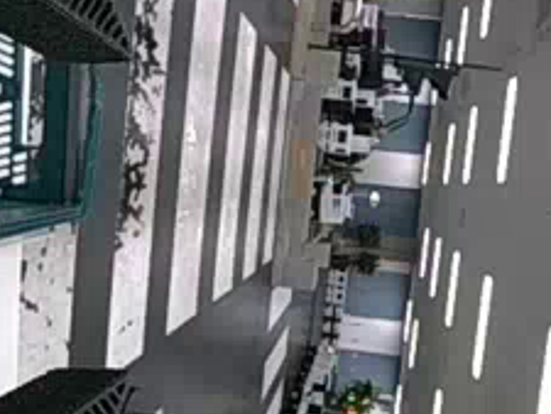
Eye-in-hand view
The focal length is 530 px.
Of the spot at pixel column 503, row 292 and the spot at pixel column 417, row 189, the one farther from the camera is the spot at pixel column 417, row 189.
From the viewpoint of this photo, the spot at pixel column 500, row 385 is 16.9 feet away.
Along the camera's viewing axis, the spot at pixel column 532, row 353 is 14.3 feet out.
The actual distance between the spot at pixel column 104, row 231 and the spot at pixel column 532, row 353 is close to 12.2 feet.
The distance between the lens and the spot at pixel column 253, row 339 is 19.7 feet.
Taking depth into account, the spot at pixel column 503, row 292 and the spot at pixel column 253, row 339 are 9.2 feet apart.
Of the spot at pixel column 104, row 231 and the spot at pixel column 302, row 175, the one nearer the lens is the spot at pixel column 104, row 231.
